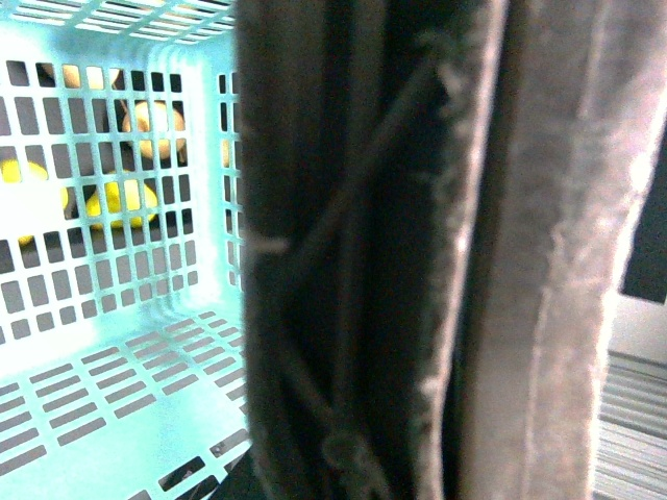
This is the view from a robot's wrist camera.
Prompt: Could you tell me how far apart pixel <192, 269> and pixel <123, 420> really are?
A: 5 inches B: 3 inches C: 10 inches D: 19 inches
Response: A

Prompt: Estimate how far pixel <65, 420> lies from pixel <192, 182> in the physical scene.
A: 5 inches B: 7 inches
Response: B

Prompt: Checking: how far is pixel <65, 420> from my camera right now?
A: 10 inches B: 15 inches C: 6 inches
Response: A

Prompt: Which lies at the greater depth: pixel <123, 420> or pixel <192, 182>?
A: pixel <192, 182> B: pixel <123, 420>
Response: A

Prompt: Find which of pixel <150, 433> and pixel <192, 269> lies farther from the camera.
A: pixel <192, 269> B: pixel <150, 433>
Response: A

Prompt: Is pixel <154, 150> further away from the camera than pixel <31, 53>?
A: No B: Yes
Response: B

